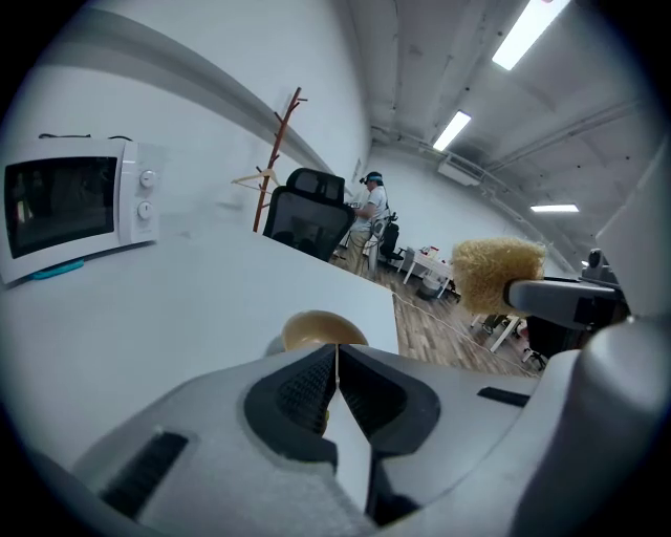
Comparing pixel <358, 317> with pixel <413, 269>, the nearer to the camera is pixel <358, 317>.
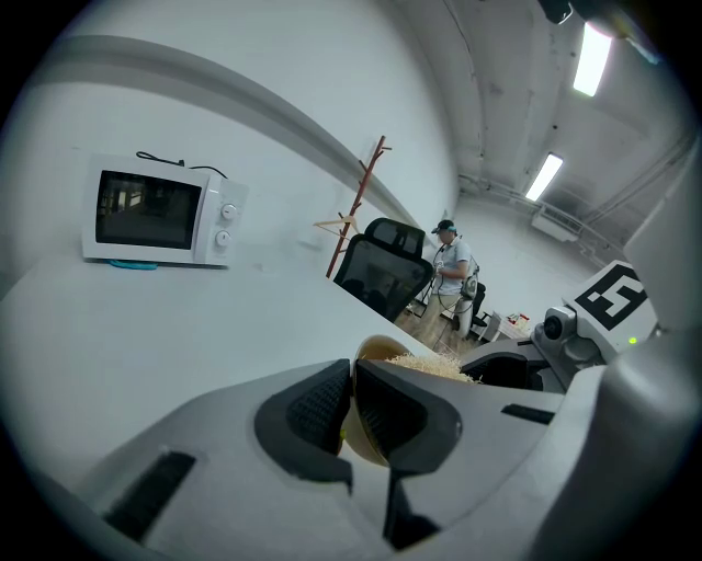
Comparing pixel <285, 162> with pixel <474, 208>, the nearer to the camera is pixel <285, 162>.
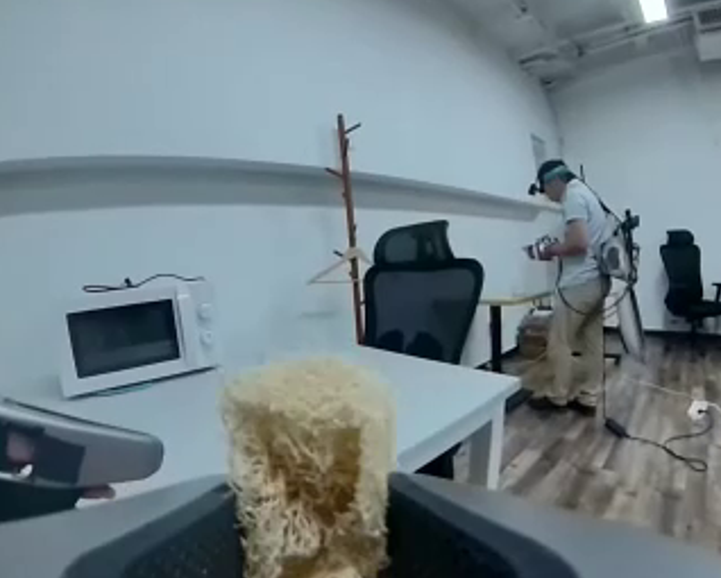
Comparing pixel <450, 89> with pixel <91, 270>, the nearer to the camera is pixel <91, 270>.
